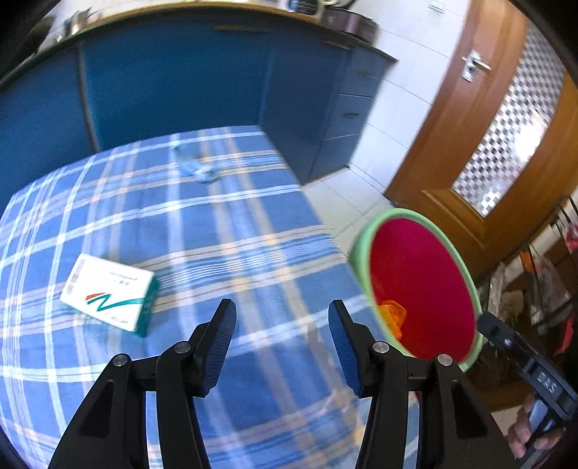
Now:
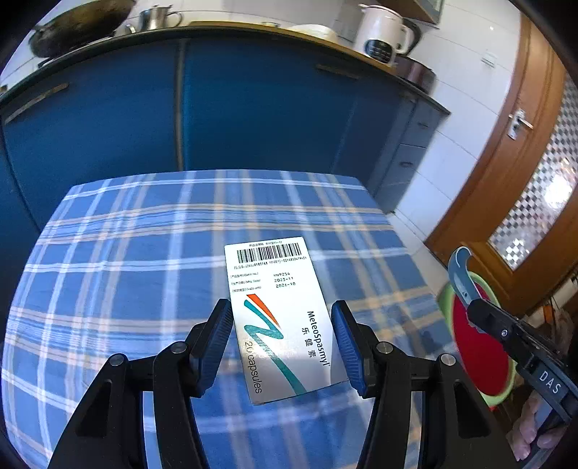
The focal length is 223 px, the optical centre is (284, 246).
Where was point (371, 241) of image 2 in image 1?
[249, 182]
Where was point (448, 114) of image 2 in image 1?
[395, 61]
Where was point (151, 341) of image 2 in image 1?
[41, 304]
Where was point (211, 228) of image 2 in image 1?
[91, 201]
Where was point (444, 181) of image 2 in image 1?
[396, 130]
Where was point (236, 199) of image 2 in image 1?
[119, 170]
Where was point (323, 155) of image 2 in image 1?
[244, 114]
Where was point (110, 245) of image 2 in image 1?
[27, 235]
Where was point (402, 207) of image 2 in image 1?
[357, 160]
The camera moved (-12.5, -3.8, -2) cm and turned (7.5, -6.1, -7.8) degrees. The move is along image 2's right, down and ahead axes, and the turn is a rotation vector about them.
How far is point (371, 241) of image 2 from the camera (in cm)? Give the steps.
Same point in image 1: (249, 182)
Lens distortion: too large to triangulate
Depth by eye ≈ 28.7 cm
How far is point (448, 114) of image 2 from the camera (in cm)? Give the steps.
Same point in image 1: (395, 61)
Lens distortion: too large to triangulate
Depth by eye ≈ 79.2 cm
